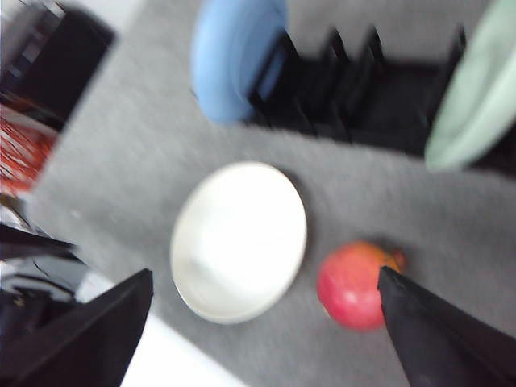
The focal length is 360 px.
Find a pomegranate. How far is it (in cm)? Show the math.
Position in the image: (352, 284)
Endpoints: (340, 324), (372, 243)
Size in pixels = √((372 - 340)² + (324 - 243)²) = 87 px
Physical size ≈ 7.7 cm
Depth = focal length · physical size / size in pixels = 360 · 7.7 / 87 = 31.9 cm
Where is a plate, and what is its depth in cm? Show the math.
Position in the image: (239, 239)
Endpoints: (238, 163), (238, 322)
Size in pixels = 322 - 163 = 159 px
Physical size ≈ 20.5 cm
Depth = focal length · physical size / size in pixels = 360 · 20.5 / 159 = 46.4 cm
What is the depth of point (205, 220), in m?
0.51
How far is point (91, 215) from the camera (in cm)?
67.1
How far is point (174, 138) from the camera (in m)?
0.63
